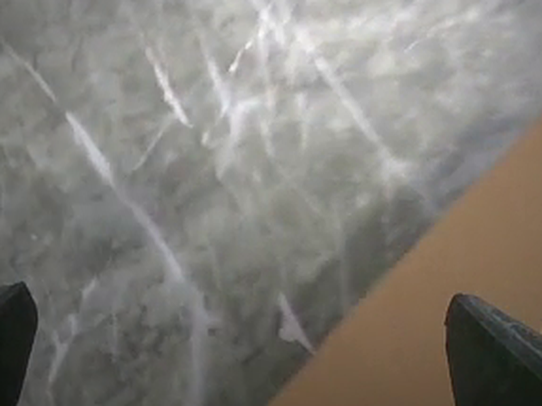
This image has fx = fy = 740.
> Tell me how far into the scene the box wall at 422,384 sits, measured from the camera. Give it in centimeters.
Approximately 20.2 centimetres
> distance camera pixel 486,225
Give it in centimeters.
Approximately 23.3 centimetres
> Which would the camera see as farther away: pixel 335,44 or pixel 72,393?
Pixel 335,44
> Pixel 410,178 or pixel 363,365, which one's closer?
Pixel 363,365
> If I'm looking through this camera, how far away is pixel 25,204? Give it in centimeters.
Approximately 27.9 centimetres
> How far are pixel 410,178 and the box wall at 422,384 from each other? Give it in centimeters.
Approximately 15.5 centimetres
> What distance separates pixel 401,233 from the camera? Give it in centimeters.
Approximately 33.6 centimetres
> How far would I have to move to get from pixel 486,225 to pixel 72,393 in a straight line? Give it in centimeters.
Approximately 16.2 centimetres
